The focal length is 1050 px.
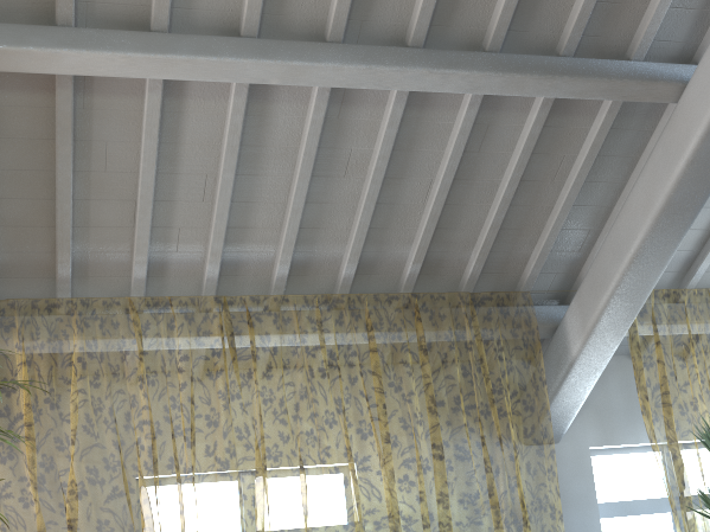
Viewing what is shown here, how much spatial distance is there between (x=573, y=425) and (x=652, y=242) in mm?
2059

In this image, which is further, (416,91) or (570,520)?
(570,520)

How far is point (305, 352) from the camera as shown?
11.2 meters

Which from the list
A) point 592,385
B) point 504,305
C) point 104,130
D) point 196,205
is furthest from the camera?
point 504,305

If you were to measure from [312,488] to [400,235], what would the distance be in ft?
19.3

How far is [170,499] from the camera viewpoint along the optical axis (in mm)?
11710

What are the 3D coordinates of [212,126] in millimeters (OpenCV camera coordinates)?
(-746, -731, 5591)

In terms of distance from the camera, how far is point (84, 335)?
36.9ft

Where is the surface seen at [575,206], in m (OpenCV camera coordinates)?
(1.39, -0.37, 6.65)

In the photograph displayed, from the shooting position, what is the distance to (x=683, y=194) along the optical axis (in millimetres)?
5892

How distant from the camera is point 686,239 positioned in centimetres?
713

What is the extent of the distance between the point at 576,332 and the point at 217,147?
2669 millimetres

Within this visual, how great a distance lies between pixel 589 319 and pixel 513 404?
209 inches

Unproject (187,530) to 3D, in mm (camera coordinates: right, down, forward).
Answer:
(-1832, 2895, 11378)

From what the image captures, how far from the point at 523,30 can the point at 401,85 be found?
2.50ft

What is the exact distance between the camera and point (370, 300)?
489 inches

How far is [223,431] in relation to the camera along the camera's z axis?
38.8 ft

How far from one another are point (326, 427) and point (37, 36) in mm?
7609

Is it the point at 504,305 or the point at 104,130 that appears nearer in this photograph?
the point at 104,130

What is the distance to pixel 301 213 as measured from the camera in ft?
20.0

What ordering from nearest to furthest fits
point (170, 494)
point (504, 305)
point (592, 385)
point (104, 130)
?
1. point (104, 130)
2. point (592, 385)
3. point (170, 494)
4. point (504, 305)

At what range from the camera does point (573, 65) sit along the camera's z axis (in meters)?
5.60

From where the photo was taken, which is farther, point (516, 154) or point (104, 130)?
point (516, 154)
